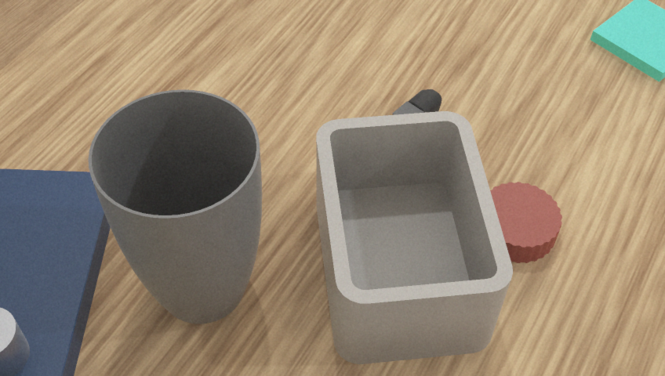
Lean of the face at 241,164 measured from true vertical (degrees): 4 degrees
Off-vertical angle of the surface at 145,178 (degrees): 6 degrees
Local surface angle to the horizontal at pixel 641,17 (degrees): 0 degrees
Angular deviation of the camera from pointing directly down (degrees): 38 degrees
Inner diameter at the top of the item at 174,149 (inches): 2.8 inches
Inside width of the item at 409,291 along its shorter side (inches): 2.7 inches
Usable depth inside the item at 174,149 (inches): 4.4 inches
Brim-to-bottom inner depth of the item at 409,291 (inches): 2.1 inches
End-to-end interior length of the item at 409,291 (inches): 4.0 inches
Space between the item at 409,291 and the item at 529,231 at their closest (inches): 0.2 inches
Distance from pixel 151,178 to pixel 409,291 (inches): 5.6 inches
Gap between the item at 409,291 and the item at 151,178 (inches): 1.3 inches
